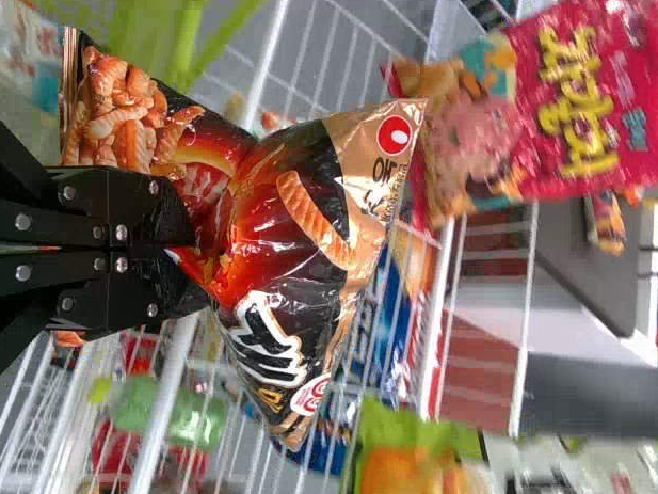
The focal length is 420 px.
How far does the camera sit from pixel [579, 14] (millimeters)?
343 mm.
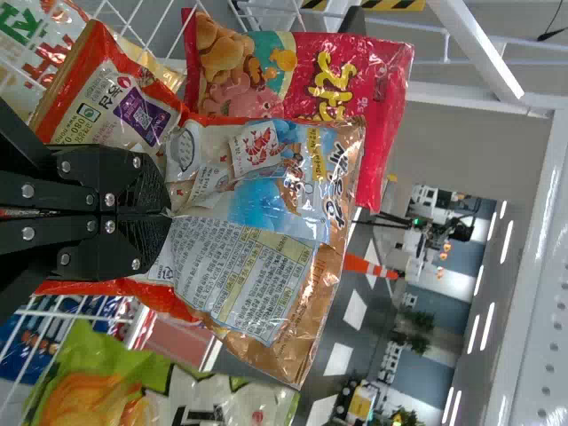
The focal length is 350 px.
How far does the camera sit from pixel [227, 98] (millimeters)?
348 mm.
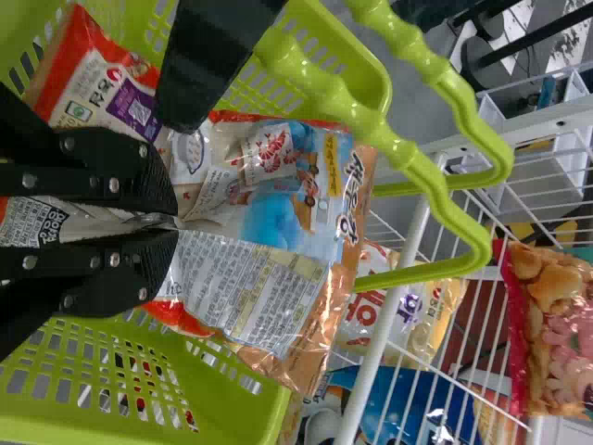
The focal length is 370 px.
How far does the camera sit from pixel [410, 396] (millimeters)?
376 mm.
